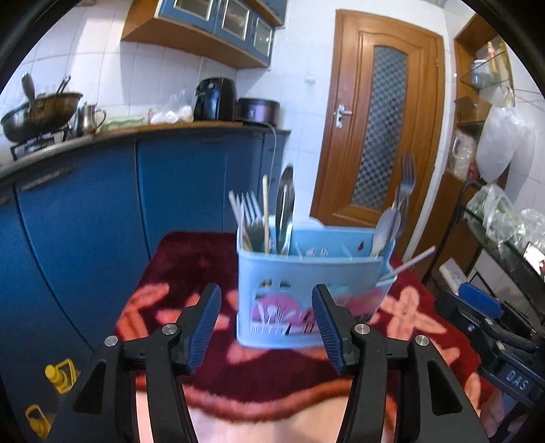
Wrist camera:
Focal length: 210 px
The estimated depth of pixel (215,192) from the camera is 94 cm.
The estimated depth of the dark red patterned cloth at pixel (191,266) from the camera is 37 cm.
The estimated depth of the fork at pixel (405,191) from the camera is 21 cm.
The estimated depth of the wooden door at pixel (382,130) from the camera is 119 cm.
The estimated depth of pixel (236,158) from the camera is 100 cm.
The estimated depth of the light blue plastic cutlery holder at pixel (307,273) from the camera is 19 cm.
